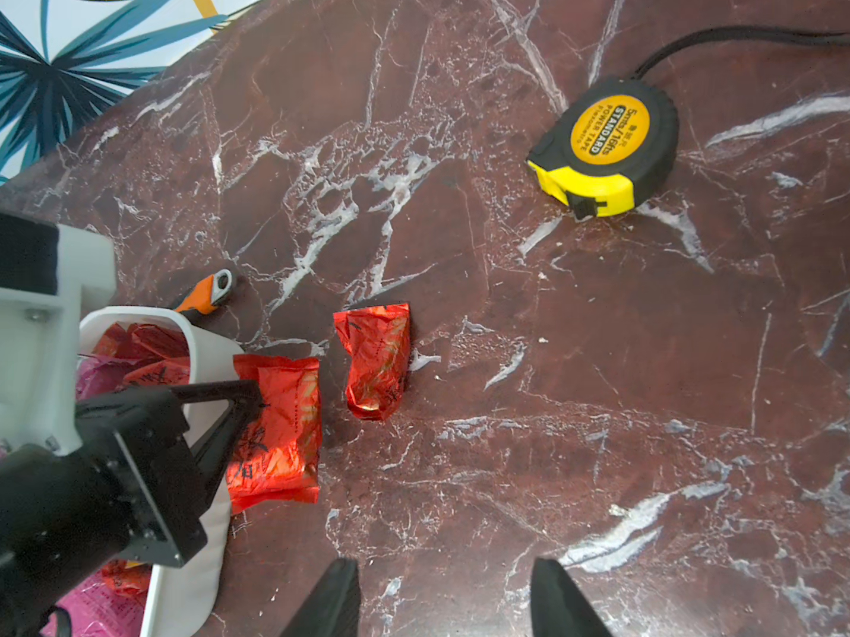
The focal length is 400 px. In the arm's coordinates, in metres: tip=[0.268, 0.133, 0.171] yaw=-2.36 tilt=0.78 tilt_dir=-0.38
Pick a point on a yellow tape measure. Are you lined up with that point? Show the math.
Yellow tape measure: at (603, 157)
Where the gripper would land if lowered straight down: (542, 505)
Gap right in the image ~ 0.050 m
Gap up in the image ~ 0.178 m
Image right, in the arm's axes = (cos(yaw), sin(yaw)) = (cos(-2.36), sin(-2.36)) = (-0.710, -0.704)
Image up, in the arm's axes = (-sin(yaw), cos(yaw)) = (0.704, -0.710)
Move = gap right * image right + gap up * image up = 0.050 * (-0.710, -0.704) + 0.178 * (0.704, -0.710) = (0.090, -0.162) m
Target = tip + move = (0.268, 0.133) + (0.090, -0.162) = (0.358, -0.029) m
Length of the move = sqrt(0.090**2 + (-0.162)**2) = 0.185 m
Lined up (within 0.02 m)? 0.185 >= 0.02, so no
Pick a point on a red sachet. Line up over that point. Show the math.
Red sachet: at (374, 335)
Where the gripper would land if lowered straight down: (542, 505)
Gap right in the image ~ -0.102 m
Gap up in the image ~ 0.101 m
Image right, in the arm's axes = (cos(yaw), sin(yaw)) = (cos(-2.36), sin(-2.36)) = (-0.710, -0.704)
Image up, in the arm's axes = (-sin(yaw), cos(yaw)) = (0.704, -0.710)
Move = gap right * image right + gap up * image up = -0.102 * (-0.710, -0.704) + 0.101 * (0.704, -0.710) = (0.144, 0.000) m
Target = tip + move = (0.268, 0.133) + (0.144, 0.000) = (0.412, 0.133) m
Length of the move = sqrt(0.144**2 + 0.000**2) = 0.144 m
Lined up already (within 0.02 m)? 0.144 >= 0.02, so no
